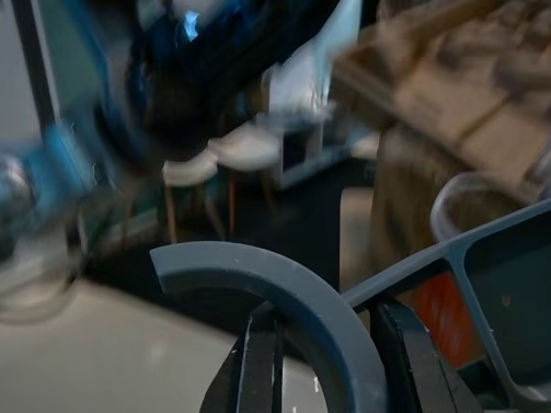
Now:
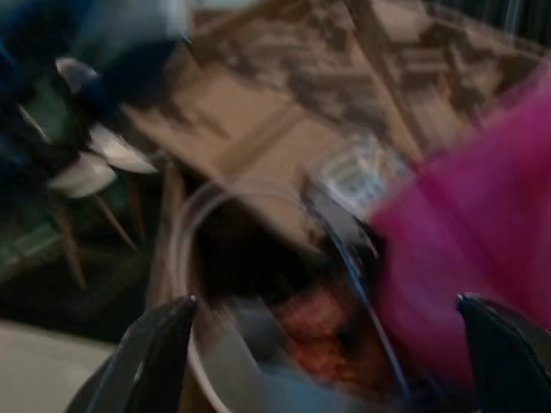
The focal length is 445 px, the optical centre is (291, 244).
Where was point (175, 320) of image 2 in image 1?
on the gripper
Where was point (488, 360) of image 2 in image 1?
on the gripper
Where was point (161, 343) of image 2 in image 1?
on the gripper
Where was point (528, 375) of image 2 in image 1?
on the gripper
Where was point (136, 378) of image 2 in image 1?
on the gripper
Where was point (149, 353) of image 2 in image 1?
on the gripper
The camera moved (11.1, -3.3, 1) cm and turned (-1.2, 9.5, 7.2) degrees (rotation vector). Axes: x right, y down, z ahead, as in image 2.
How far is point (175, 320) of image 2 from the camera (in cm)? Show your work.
Match in image 1: it moves with the camera, so can't triangulate
Estimated depth ≈ 9.3 cm
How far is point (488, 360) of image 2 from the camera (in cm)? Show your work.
Match in image 1: it moves with the camera, so can't triangulate
Estimated depth ≈ 9.5 cm
